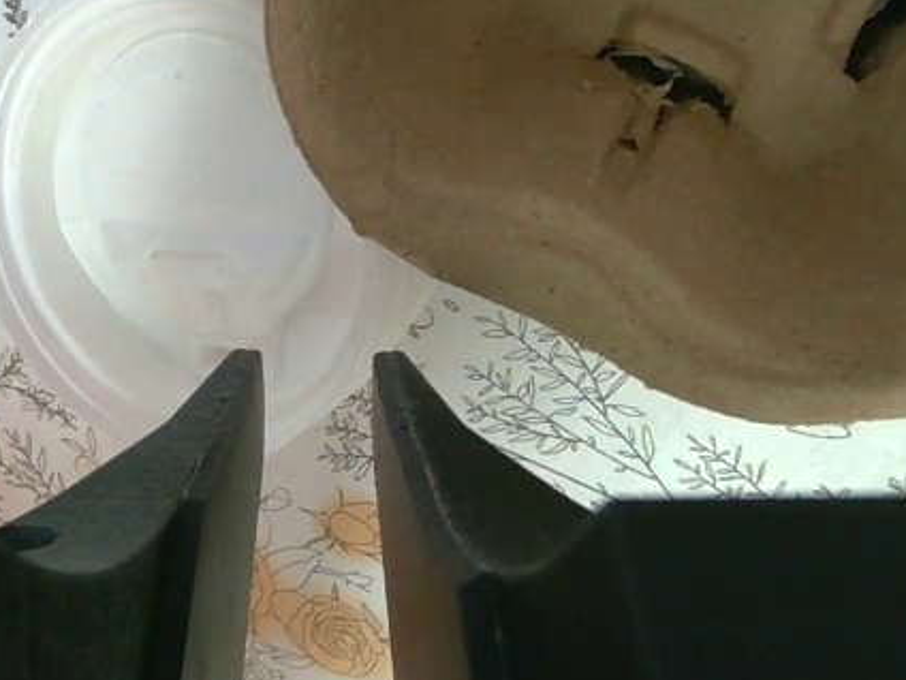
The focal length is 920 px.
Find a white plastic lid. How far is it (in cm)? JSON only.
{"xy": [169, 249], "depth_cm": 18.3}
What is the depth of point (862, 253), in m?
0.120
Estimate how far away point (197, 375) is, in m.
0.194
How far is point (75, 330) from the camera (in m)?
0.192
